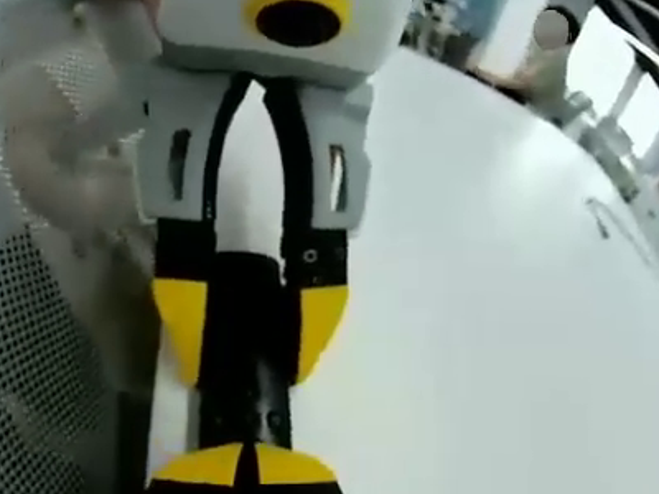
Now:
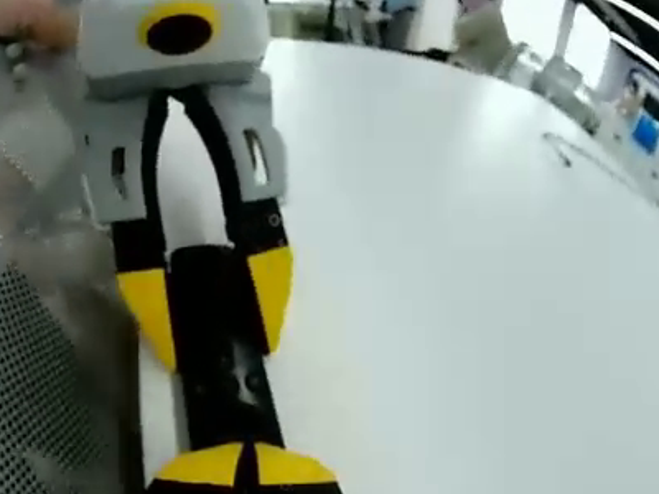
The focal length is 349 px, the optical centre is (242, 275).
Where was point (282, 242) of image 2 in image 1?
[342, 279]
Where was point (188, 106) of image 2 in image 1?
[269, 95]
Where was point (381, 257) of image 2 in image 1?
[418, 294]
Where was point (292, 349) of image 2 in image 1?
[316, 375]
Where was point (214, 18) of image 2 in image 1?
[347, 17]
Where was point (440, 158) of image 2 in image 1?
[489, 199]
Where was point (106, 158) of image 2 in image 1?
[166, 139]
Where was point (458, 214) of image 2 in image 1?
[497, 264]
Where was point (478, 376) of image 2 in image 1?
[480, 437]
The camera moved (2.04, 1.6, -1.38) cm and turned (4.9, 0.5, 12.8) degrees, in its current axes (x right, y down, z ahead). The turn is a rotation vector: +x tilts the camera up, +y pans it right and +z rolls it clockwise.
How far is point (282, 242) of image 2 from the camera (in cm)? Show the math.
Match in image 1: (342, 279)
Lens distortion: small
With the camera's turn undone = (342, 279) rotated by (-4.9, -0.5, -12.8) degrees = (341, 287)
Disparity in x = 341 − 282 = 59 px
Pixels from centre = 341 − 242 = 99 px
Depth = (focal length × move right − pixels from centre × move ahead) ÷ disparity = (349 × 2.04 − 99 × (-1.38)) ÷ 59 = (711.96 − (-136.62)) ÷ 59 = 848.58 ÷ 59 = 14.4 cm
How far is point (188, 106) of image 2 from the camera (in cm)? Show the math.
Match in image 1: (269, 95)
Lens distortion: too large to triangulate
Depth by eye ≈ 15.3 cm
